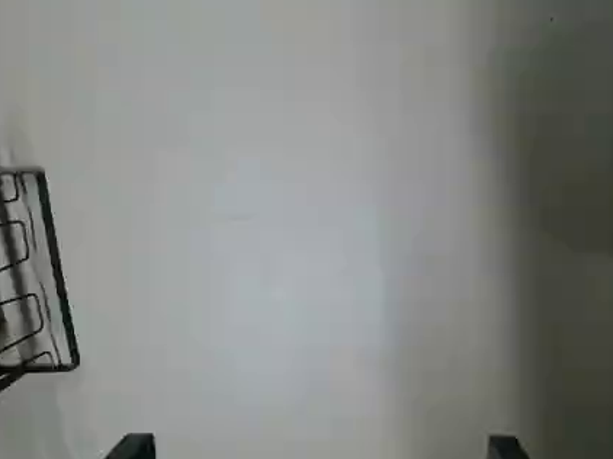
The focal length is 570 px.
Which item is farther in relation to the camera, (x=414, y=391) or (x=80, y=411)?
(x=80, y=411)

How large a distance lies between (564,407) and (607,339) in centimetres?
8.9

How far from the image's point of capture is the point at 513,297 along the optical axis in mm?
571

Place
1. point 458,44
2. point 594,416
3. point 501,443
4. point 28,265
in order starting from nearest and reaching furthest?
1. point 501,443
2. point 458,44
3. point 594,416
4. point 28,265

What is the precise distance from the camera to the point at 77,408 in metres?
0.68

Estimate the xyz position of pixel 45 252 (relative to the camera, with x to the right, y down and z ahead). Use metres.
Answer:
(-0.286, 0.026, 0.647)

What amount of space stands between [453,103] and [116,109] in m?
0.34

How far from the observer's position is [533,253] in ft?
1.84

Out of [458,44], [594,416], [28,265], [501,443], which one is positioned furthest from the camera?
[28,265]

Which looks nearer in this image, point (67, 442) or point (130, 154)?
point (130, 154)

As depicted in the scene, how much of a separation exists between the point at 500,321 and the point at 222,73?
383mm

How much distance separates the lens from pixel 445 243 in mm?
573

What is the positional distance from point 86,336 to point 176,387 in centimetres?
11.8

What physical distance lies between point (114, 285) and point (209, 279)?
0.362 ft

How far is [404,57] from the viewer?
548 mm

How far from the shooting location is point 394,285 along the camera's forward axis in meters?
0.59

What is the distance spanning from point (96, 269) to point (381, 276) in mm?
314

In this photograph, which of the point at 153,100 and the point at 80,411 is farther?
the point at 80,411

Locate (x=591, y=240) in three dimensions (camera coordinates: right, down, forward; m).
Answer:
(0.290, 0.011, 0.548)

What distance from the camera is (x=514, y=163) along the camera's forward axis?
1.798ft

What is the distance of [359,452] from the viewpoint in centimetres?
63.2

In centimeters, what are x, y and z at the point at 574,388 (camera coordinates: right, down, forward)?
(29.0, 17.2, 57.7)

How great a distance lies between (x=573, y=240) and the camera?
551 mm
